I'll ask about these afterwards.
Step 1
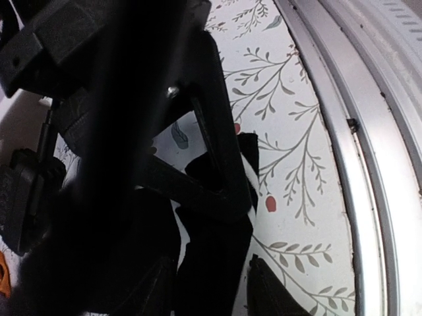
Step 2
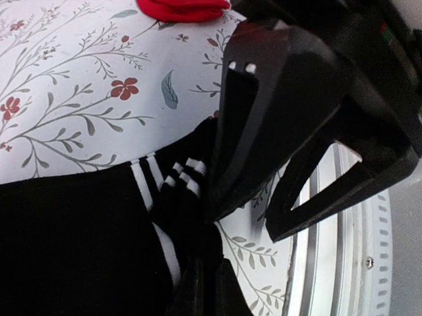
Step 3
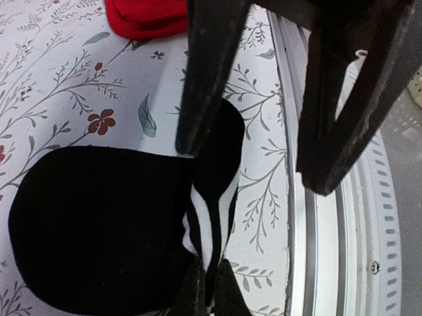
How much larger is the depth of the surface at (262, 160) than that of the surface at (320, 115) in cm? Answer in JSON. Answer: {"result_cm": 7.0}
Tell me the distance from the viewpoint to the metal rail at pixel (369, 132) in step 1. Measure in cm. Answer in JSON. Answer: {"result_cm": 10.2}
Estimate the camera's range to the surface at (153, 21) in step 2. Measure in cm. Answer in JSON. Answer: {"result_cm": 15.8}
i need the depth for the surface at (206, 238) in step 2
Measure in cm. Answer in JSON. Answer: {"result_cm": 9.9}
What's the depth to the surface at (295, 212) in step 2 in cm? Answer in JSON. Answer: {"result_cm": 9.9}
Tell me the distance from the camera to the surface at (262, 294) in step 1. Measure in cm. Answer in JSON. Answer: {"result_cm": 6.8}
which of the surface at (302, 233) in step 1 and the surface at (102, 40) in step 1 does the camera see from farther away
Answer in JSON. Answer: {"result": "surface at (302, 233) in step 1"}
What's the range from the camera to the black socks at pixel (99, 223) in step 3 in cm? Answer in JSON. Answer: {"result_cm": 9.5}
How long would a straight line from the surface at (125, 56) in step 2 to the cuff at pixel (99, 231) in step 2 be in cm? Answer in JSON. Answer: {"result_cm": 11.0}
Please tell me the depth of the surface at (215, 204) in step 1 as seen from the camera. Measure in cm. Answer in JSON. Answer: {"result_cm": 9.4}
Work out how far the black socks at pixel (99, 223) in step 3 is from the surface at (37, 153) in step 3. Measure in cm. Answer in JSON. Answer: {"result_cm": 5.7}
